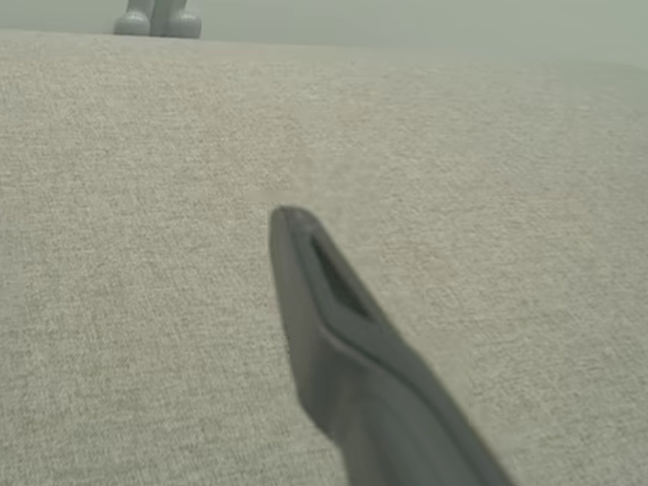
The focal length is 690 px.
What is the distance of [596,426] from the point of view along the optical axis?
0.273m

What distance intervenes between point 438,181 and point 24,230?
0.205 m

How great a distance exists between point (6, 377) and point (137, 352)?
4.2 centimetres

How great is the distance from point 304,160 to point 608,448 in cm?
15.6

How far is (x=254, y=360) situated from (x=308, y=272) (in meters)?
0.135

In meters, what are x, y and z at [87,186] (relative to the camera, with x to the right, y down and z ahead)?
(-0.090, -0.021, 0.256)

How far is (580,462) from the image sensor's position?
0.843 ft

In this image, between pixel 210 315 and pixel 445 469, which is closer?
pixel 445 469

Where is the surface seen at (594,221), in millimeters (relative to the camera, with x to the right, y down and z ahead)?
(125, -11, 381)

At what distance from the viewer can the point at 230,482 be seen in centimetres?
19.6

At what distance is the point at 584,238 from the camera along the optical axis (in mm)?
367

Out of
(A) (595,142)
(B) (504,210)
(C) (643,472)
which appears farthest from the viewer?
(A) (595,142)

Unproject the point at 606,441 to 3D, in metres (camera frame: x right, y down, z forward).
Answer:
(0.090, 0.066, 0.269)

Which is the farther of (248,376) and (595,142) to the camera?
(595,142)

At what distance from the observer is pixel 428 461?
79 mm

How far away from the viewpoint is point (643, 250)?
1.240 ft

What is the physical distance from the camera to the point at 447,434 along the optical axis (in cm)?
8.1

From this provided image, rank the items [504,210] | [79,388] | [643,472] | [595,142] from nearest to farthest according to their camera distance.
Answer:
[79,388] → [643,472] → [504,210] → [595,142]

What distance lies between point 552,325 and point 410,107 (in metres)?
0.162

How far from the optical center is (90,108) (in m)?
0.299

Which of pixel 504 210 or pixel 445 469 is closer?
pixel 445 469

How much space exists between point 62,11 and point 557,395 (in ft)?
1.894

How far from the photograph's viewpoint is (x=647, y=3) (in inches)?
42.77
